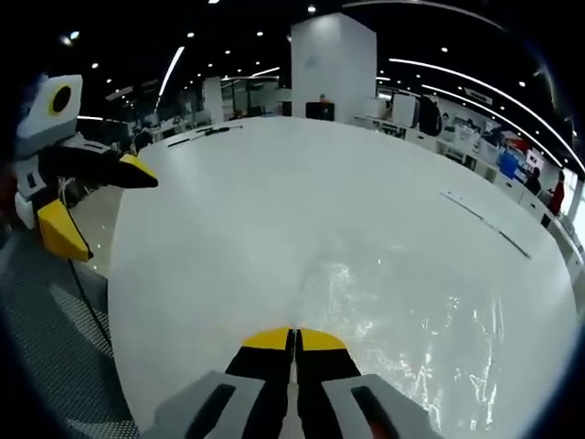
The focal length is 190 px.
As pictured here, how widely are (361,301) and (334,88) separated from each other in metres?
2.519

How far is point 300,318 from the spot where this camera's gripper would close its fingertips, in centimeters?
2.2

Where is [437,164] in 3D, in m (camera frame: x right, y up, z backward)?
(0.543, 0.253, -0.545)

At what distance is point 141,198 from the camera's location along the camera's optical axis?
0.312 metres

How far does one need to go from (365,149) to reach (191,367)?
2.162 ft

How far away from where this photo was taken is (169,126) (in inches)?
139.17

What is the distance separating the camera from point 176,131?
3.699 m

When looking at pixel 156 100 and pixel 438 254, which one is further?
pixel 156 100

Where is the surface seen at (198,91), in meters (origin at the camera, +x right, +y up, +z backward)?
(-2.763, 4.074, -4.029)

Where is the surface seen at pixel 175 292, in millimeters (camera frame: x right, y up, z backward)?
(-113, -59, -155)

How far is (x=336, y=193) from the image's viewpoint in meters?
0.303

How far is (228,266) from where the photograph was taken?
0.602 ft

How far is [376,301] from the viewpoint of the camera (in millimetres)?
152

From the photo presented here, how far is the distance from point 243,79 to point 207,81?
1.083 metres

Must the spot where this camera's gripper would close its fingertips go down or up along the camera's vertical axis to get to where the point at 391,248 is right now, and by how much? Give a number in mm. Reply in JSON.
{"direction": "up", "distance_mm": 35}

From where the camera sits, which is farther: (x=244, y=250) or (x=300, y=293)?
(x=244, y=250)

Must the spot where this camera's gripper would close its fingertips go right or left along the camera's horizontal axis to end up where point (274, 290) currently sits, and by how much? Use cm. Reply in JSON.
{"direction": "left", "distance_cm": 2.8}

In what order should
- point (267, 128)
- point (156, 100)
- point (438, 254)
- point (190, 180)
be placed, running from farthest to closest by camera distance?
point (156, 100) → point (267, 128) → point (190, 180) → point (438, 254)

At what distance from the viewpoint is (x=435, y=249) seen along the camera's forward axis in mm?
201

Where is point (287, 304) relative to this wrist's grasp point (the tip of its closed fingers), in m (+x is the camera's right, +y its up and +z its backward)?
(-0.016, -0.005, -0.026)

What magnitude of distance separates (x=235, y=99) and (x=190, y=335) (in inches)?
245.25

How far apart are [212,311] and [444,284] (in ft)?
0.772

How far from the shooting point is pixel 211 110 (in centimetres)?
448.5

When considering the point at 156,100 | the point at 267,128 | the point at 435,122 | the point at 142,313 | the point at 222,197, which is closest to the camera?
the point at 142,313

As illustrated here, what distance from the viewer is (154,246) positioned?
20.2 cm

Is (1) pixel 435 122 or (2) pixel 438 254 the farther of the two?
(1) pixel 435 122

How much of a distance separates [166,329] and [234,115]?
613.7 cm
